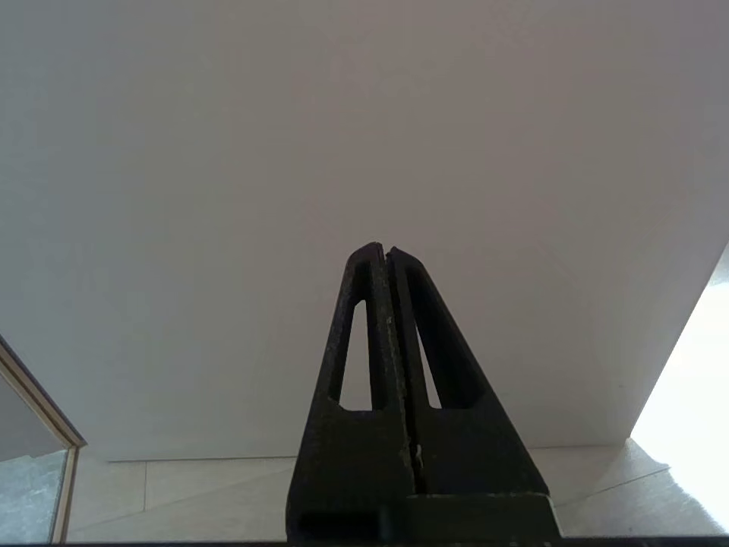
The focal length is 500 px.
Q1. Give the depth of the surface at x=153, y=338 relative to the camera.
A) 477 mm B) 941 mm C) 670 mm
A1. C

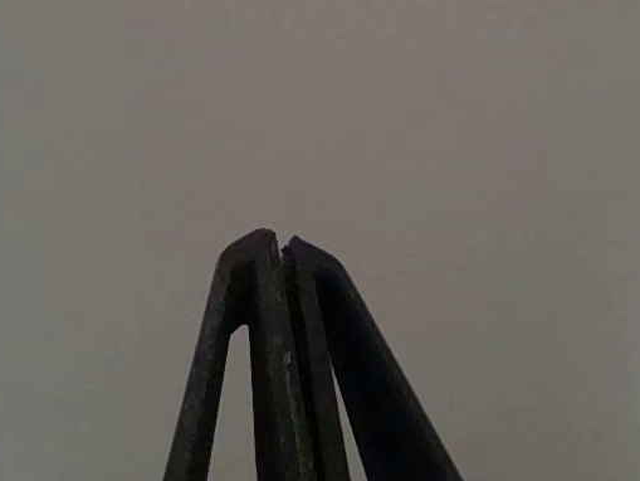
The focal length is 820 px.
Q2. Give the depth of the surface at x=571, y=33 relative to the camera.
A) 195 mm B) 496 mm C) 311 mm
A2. B

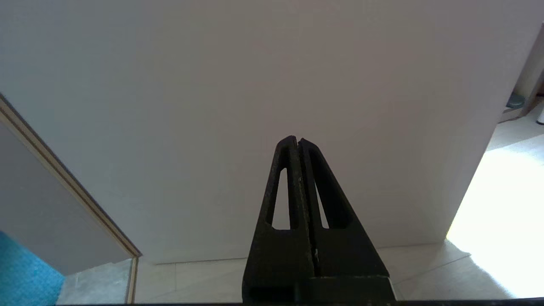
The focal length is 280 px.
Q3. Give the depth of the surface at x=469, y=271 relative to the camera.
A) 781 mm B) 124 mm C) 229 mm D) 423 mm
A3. A

